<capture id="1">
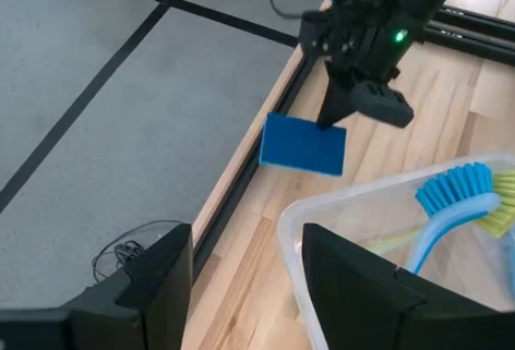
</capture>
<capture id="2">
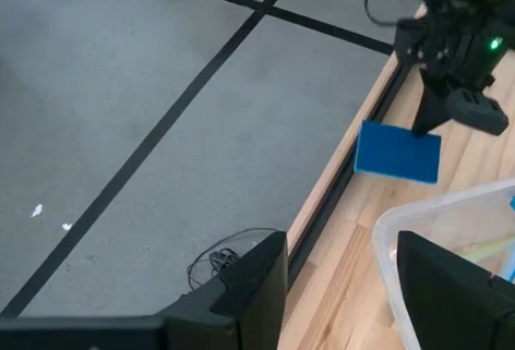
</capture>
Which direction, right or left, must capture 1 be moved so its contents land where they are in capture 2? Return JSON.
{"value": "right"}
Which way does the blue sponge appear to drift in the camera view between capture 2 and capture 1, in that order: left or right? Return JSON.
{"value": "left"}
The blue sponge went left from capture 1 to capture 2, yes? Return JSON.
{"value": "no"}
